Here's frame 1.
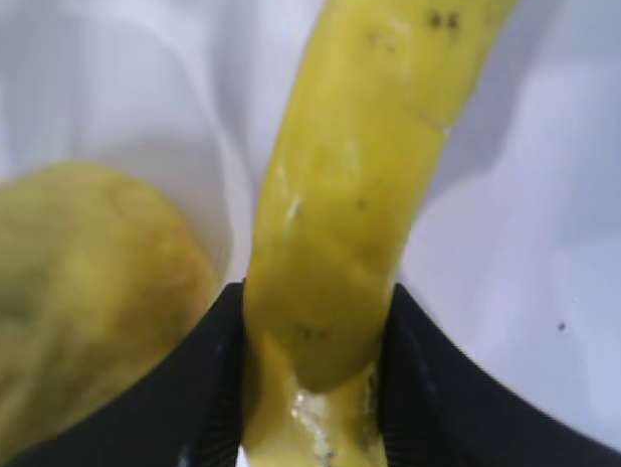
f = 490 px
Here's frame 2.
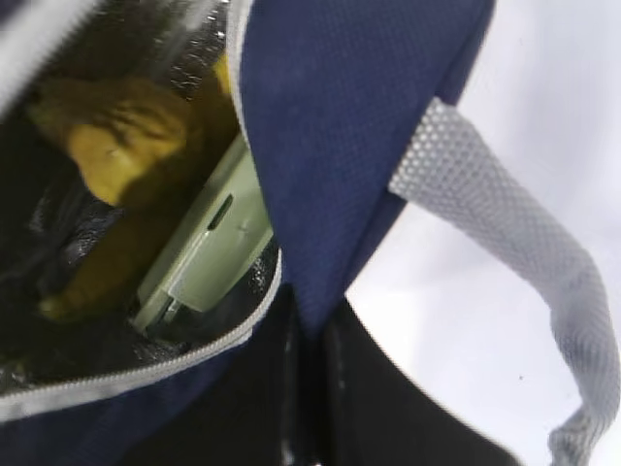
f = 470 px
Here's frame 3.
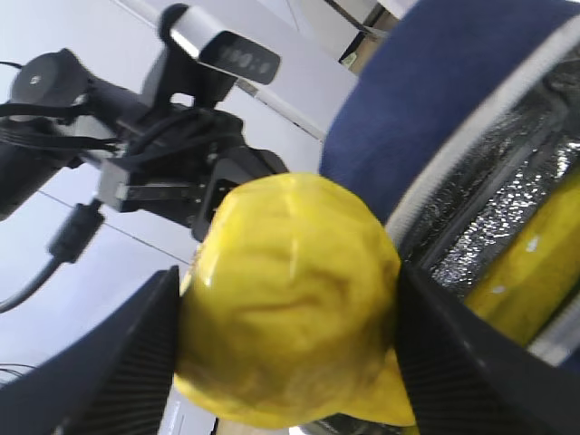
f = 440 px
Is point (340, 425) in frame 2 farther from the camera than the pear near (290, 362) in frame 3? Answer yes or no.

no

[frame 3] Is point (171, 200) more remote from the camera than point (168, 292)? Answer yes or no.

yes

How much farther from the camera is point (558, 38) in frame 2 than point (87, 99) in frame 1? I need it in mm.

158

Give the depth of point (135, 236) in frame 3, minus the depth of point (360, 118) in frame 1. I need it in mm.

924

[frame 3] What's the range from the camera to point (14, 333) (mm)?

1002

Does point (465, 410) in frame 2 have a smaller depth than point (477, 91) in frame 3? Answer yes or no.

no

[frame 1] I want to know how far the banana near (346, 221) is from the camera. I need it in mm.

92

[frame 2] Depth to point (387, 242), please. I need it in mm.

317

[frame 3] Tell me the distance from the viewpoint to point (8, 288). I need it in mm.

1000

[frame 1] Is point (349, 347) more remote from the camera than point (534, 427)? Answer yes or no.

yes

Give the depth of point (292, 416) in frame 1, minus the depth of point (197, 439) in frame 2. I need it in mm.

40

